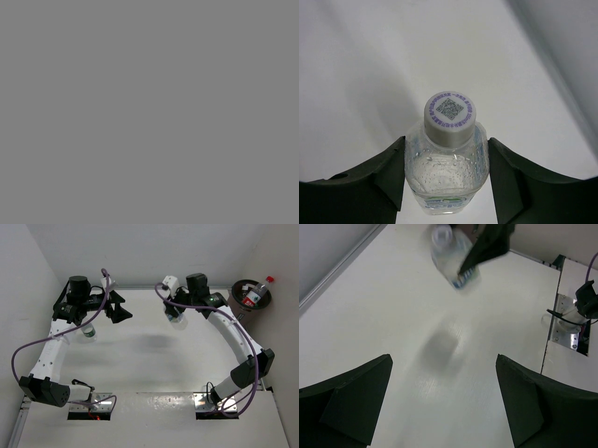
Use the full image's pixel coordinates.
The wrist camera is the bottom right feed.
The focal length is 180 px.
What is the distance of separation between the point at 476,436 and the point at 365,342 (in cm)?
38.5

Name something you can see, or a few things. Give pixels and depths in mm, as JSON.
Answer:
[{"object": "held bottle", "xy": [453, 259], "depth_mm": 265}]

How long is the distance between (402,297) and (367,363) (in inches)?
19.50

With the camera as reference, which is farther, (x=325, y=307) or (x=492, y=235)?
(x=325, y=307)

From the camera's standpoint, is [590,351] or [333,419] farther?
[590,351]

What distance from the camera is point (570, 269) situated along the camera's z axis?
70.9 centimetres

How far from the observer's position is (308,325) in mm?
516

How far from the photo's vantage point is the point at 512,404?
111 mm

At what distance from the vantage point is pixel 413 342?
1.726ft

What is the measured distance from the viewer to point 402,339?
52.7 cm

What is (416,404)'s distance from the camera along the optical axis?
0.459 meters

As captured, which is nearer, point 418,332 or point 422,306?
point 418,332

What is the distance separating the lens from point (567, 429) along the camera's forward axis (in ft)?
0.200

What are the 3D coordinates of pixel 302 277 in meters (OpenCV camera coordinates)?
(-0.446, -0.178, 0.547)

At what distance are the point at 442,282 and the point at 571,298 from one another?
0.461m

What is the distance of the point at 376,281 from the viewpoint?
0.598 meters

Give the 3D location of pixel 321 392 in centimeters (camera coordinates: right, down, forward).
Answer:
(-5.2, 2.3, 7.3)

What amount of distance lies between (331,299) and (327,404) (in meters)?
0.591
